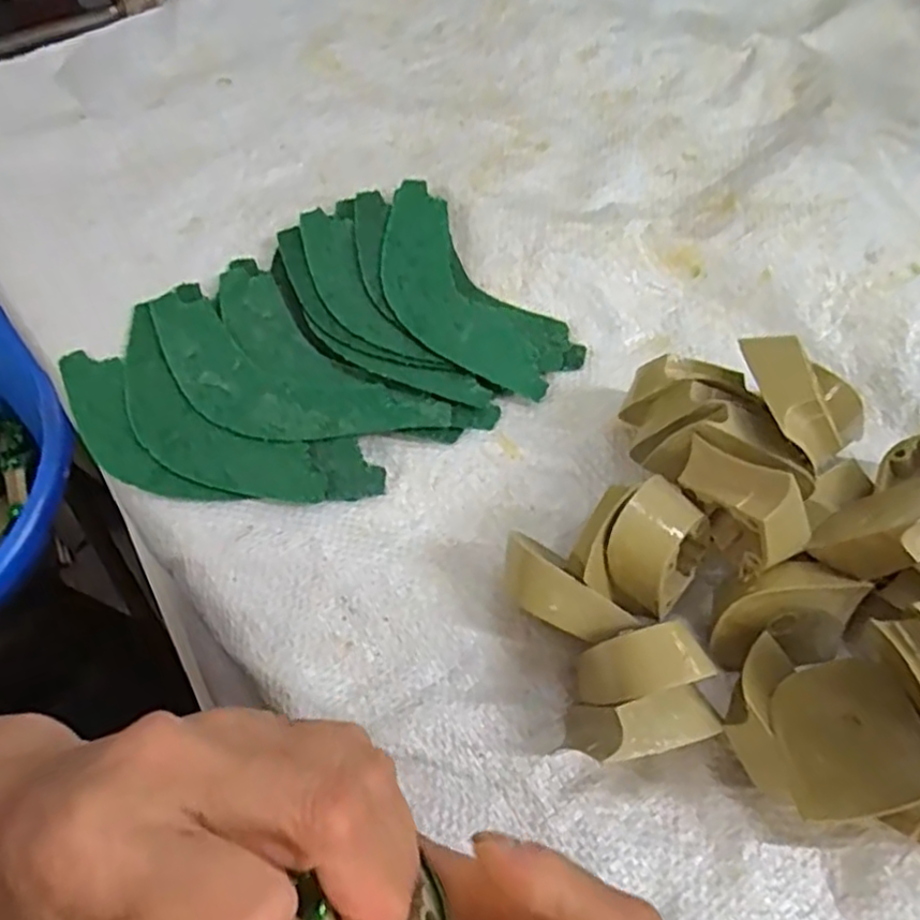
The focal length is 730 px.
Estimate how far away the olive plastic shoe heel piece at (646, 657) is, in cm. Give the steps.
Endpoints: (576, 697), (711, 659)
Physical span: about 4.6 cm
Apparent span = sqrt((711 - 576)^2 + (697 - 659)^2) = 140 px
Depth = focal length * physical span / apparent span = 730 * 4.6 / 140 = 24.0 cm
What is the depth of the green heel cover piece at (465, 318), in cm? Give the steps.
Endpoints: (404, 182), (537, 400)
Physical span: about 12.4 cm
Apparent span = sqrt((537 - 404)^2 + (400 - 182)^2) = 255 px
Depth = focal length * physical span / apparent span = 730 * 12.4 / 255 = 35.5 cm
